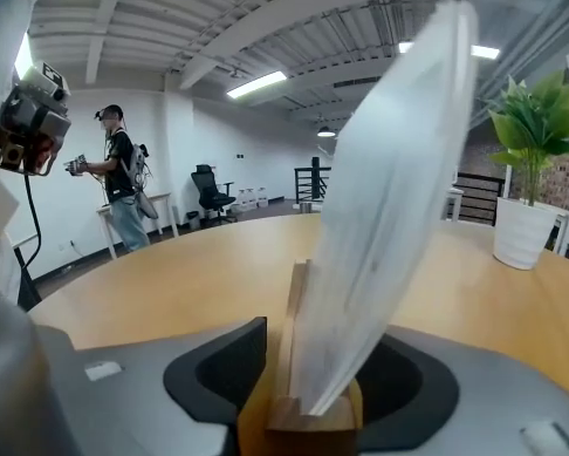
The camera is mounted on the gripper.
What's the distance from my viewpoint to pixel (165, 280)? -> 0.22 m
Pixel (290, 263) closer than 0.4 m to the lens? Return a boolean. -> true
I want to know how far pixel (290, 263) is from pixel (165, 280). -> 0.18 m
Give the depth of pixel (226, 164) relative to the camera. -> 4.33 m
Is pixel (212, 177) farther from the camera than pixel (314, 219), or is it the other way around? -> pixel (212, 177)
